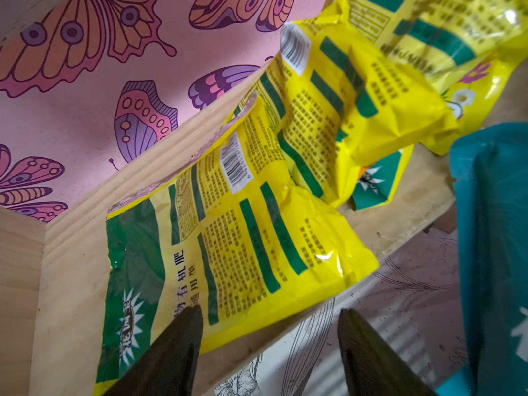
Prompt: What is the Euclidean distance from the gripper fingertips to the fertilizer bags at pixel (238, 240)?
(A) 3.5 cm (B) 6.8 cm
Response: (A)

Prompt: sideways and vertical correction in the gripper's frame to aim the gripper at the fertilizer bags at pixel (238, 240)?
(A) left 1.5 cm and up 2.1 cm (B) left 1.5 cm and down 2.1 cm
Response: (A)

